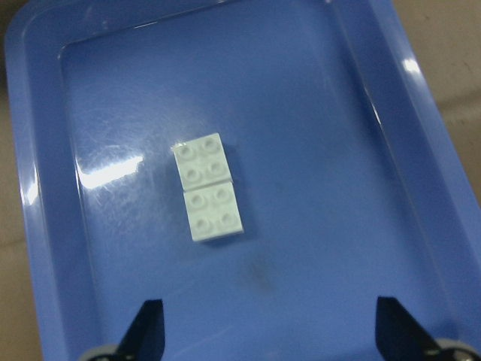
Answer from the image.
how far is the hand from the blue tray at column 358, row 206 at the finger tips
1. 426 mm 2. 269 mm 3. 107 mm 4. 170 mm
3
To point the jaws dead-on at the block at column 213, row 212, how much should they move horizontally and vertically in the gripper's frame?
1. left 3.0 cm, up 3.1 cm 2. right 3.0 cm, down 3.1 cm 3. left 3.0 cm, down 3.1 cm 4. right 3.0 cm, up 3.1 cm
1
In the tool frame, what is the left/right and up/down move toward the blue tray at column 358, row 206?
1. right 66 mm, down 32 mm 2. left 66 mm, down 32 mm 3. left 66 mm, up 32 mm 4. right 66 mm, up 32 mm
4
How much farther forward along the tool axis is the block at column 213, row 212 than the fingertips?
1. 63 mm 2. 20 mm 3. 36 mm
1
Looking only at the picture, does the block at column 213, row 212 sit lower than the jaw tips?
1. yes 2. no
2
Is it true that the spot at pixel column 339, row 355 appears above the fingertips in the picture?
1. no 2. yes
1
